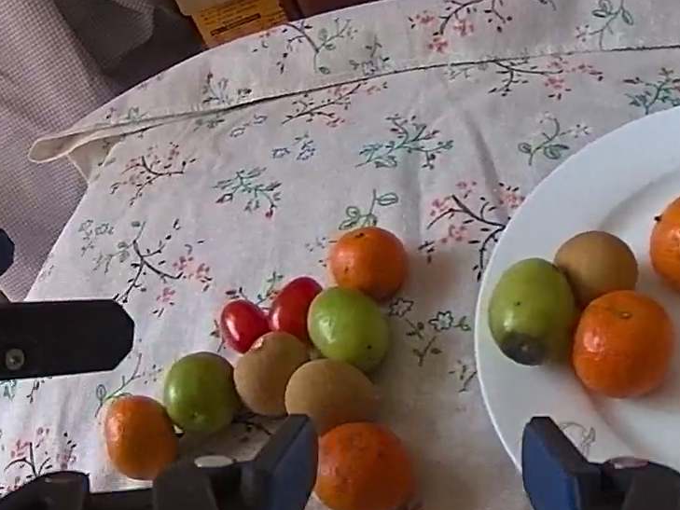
Let's figure out how wide the green fruit at pixel (531, 308) is.
1: 1.3 centimeters
2: 2.8 centimeters
2: 2.8 centimeters
Depth estimate for the floral cloth, please.
1: 8.0 centimeters
2: 36.0 centimeters
3: 17.0 centimeters
2: 36.0 centimeters
